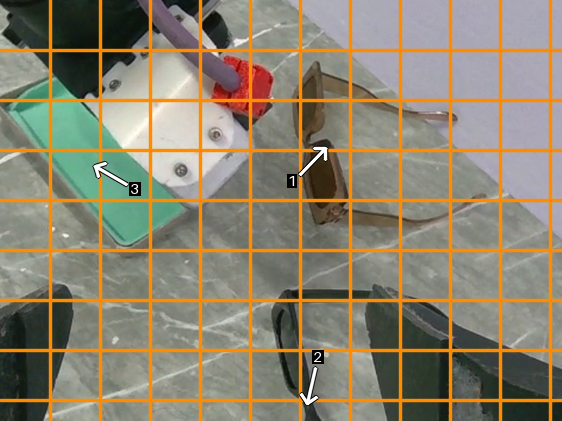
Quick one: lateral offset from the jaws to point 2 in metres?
0.051 metres right
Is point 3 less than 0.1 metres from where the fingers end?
no
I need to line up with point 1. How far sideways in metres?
0.072 metres right
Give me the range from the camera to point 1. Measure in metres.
0.399 metres
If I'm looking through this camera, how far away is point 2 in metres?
0.338 metres
